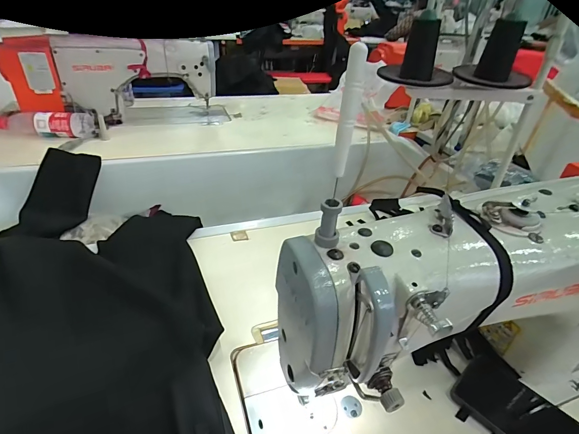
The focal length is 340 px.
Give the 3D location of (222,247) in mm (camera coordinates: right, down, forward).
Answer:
(-116, 53, 582)

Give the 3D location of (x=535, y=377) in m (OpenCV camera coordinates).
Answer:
(0.301, 0.197, 0.413)

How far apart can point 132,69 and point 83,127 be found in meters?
0.207

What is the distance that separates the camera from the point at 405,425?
1.215 feet

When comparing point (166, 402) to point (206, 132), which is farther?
point (206, 132)

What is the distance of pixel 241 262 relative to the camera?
1.810ft

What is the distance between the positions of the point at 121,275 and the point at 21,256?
16.2 centimetres

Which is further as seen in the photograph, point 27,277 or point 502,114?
point 502,114

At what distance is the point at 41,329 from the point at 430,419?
45.5 cm

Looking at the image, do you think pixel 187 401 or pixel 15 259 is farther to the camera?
pixel 15 259

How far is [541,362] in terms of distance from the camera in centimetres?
41.1

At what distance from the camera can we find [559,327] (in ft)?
1.180

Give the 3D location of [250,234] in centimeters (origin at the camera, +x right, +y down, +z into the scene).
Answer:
(-7.1, 3.2, 61.1)

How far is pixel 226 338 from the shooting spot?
0.438m

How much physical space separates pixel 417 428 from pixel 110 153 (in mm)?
855

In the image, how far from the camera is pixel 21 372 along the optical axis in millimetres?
335

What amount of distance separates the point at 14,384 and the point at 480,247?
1.441ft

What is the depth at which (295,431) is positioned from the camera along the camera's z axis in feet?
1.164

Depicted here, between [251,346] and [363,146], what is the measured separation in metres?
0.756

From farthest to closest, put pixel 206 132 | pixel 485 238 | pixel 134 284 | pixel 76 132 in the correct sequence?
pixel 206 132 → pixel 76 132 → pixel 134 284 → pixel 485 238

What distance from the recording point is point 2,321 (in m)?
0.399

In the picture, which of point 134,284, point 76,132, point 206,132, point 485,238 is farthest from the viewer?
point 206,132

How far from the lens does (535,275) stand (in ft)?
1.008
